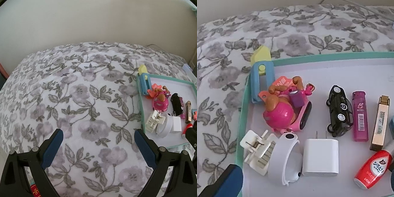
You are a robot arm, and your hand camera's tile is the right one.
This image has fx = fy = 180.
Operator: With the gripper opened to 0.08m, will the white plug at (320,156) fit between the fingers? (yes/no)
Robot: Yes.
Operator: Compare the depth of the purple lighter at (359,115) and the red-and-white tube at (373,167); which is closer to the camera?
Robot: The red-and-white tube.
